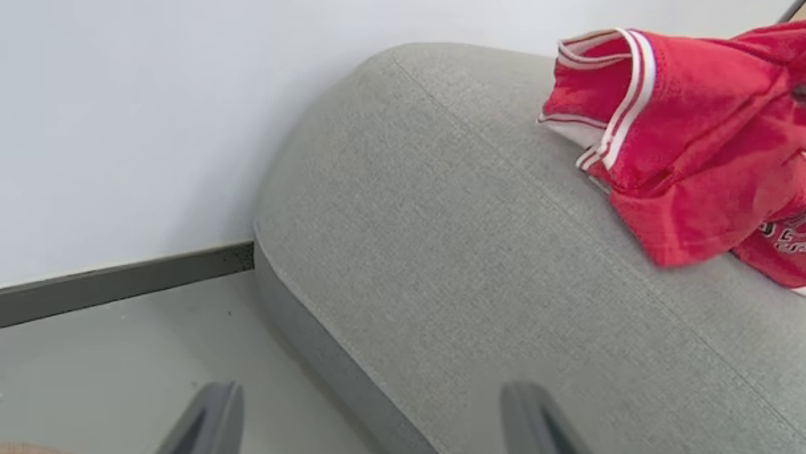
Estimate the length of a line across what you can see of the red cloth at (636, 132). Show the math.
Actual span ≈ 16.5 cm
Endpoints: (546, 123), (804, 151)
Apparent span = √((804 − 546)² + (151 − 123)²) = 260 px
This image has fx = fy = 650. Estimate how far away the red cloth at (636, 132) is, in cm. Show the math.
Depth = focal length × actual span ÷ apparent span = 650 × 16.5 ÷ 260 = 41.2 cm
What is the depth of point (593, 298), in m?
0.446
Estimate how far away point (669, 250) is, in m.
0.430
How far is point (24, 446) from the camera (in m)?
0.328
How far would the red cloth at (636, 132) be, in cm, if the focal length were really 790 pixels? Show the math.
Depth = focal length × actual span ÷ apparent span = 790 × 16.5 ÷ 260 = 50.1 cm
